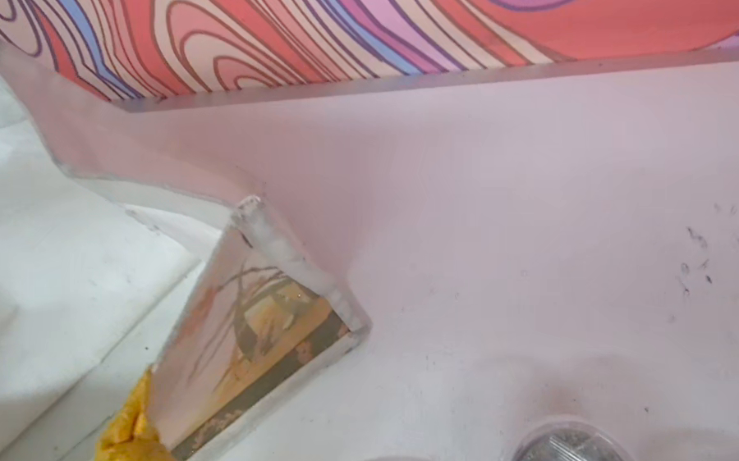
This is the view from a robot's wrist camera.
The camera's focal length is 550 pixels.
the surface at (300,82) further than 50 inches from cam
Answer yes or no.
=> no
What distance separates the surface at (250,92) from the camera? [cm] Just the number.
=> 56.6
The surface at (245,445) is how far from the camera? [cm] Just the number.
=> 35.8
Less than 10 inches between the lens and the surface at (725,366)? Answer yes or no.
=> no
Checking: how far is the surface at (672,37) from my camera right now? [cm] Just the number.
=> 50.0
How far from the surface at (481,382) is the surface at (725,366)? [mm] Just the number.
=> 145
